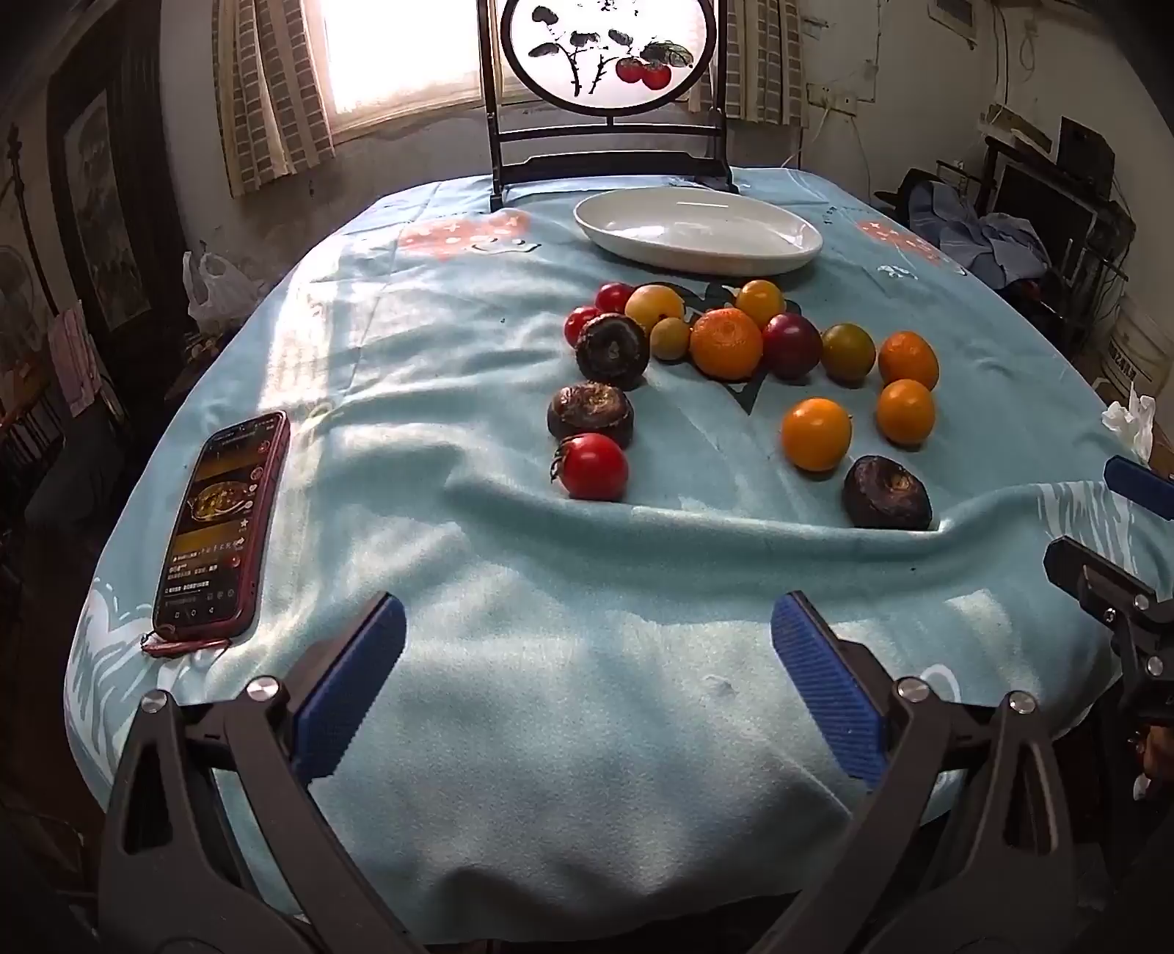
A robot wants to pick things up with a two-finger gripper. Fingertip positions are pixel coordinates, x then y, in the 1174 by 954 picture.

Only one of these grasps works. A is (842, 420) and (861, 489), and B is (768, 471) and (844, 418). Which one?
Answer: B

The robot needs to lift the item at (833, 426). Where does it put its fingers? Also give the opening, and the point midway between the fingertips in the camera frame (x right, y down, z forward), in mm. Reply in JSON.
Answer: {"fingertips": [[744, 442], [871, 443]], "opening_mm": 76, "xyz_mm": [114, -12, 209]}

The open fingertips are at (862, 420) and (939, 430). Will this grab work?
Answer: Yes

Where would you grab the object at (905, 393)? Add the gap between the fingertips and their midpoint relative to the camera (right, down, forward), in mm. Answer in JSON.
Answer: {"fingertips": [[860, 396], [941, 449]], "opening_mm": 60, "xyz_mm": [184, -25, 217]}

